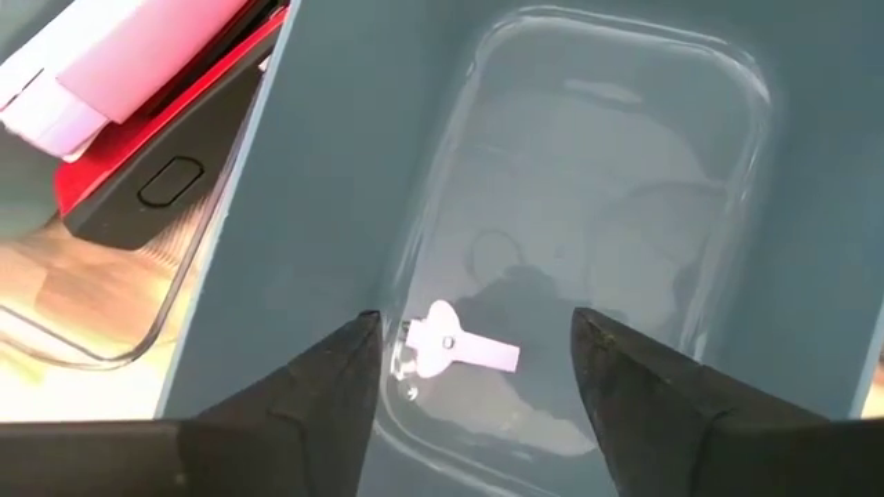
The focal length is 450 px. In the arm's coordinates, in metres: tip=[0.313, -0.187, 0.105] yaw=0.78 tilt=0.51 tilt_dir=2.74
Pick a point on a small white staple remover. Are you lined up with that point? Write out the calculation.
Small white staple remover: pixel (456, 347)
Where the gripper would land: (508, 315)
Gap right in the picture ≈ -0.020 m
Gap up in the picture ≈ -0.014 m
Picture right, in the arm's axes = (cos(yaw), sin(yaw)) = (cos(0.78), sin(0.78)) = (0.711, 0.703)
Picture up, in the arm's axes = (-sin(yaw), cos(yaw)) = (-0.703, 0.711)
Move = gap right * picture right + gap up * picture up = -0.020 * (0.711, 0.703) + (-0.014) * (-0.703, 0.711) = (-0.004, -0.024) m
New position = tip + move = (0.313, -0.187) + (-0.004, -0.024) = (0.309, -0.211) m
Length of the move = sqrt((-0.004)^2 + (-0.024)^2) = 0.024 m
Lined up (within 0.02 m)? 0.024 >= 0.02, so no
